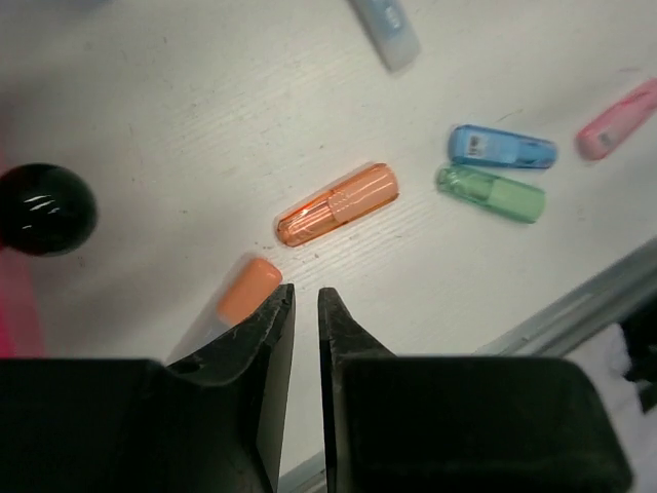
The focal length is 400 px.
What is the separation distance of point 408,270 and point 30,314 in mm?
242

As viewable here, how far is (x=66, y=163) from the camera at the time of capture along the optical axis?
0.748 ft

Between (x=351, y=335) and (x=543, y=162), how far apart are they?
0.869 feet

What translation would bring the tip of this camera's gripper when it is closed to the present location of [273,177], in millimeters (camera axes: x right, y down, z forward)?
(-25, -64, 108)

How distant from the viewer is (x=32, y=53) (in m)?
0.216

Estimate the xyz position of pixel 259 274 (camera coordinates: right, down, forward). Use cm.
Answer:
(-3.8, 1.5, 24.8)

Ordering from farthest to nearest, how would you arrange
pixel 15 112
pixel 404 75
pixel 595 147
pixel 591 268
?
1. pixel 591 268
2. pixel 595 147
3. pixel 404 75
4. pixel 15 112

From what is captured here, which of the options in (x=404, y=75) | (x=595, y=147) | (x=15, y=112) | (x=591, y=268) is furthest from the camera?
(x=591, y=268)

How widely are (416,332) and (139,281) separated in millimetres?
196

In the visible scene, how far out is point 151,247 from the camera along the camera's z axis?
0.246 metres

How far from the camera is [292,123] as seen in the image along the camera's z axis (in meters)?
0.255

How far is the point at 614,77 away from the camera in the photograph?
1.009 feet

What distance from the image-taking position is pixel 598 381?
350 millimetres

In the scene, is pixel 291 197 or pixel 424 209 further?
pixel 424 209

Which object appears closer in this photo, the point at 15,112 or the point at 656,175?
the point at 15,112

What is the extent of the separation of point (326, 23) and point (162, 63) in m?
0.103

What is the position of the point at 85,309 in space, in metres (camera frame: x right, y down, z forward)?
(-0.143, 0.036, 0.243)

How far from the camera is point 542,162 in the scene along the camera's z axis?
0.292 meters

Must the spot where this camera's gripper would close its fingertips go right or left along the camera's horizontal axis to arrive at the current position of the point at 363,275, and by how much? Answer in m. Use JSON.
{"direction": "right", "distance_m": 0.036}

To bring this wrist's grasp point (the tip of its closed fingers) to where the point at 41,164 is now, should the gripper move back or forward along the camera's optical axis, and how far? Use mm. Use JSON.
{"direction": "back", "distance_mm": 25}

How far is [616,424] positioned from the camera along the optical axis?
14.64 inches

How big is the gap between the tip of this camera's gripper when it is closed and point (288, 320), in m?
0.018

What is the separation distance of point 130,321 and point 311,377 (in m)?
0.127

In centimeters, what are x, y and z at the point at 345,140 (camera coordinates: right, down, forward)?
(1.6, -7.3, 26.5)

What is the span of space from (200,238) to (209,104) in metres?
0.082

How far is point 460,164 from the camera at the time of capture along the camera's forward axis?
0.283 meters

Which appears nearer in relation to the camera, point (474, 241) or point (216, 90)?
point (216, 90)
